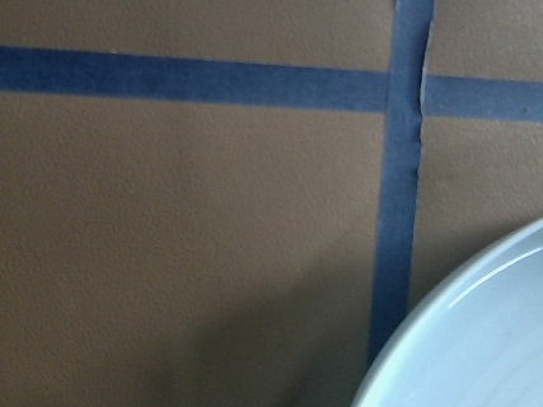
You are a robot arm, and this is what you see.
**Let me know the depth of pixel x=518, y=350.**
0.161 m

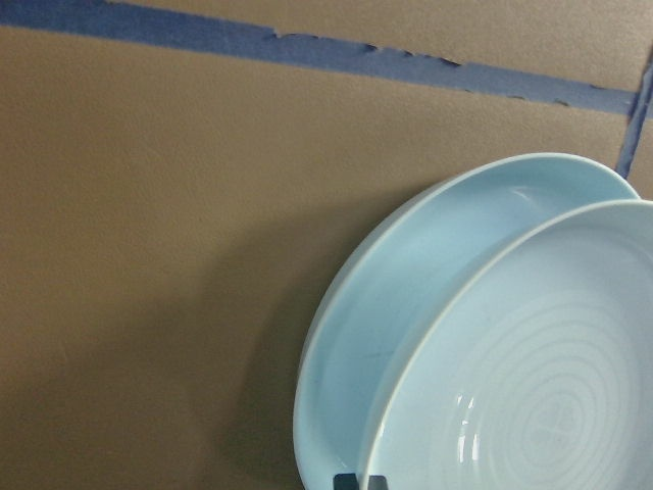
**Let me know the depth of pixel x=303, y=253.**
0.171 m

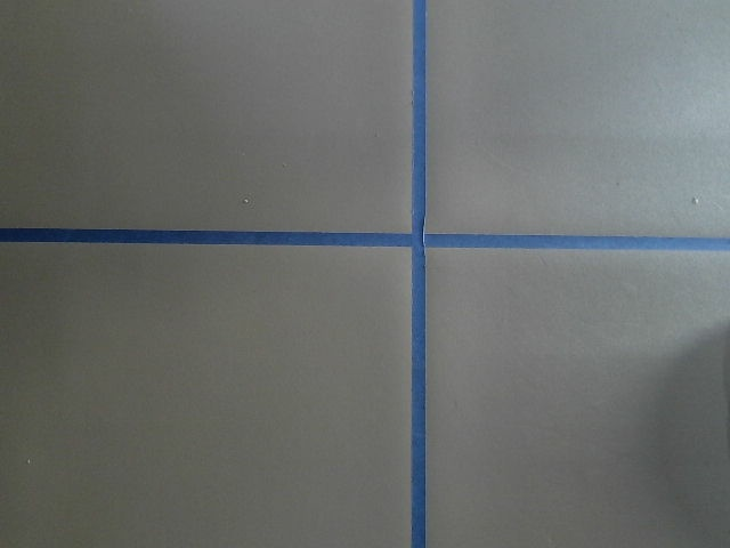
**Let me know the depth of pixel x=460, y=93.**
0.410 m

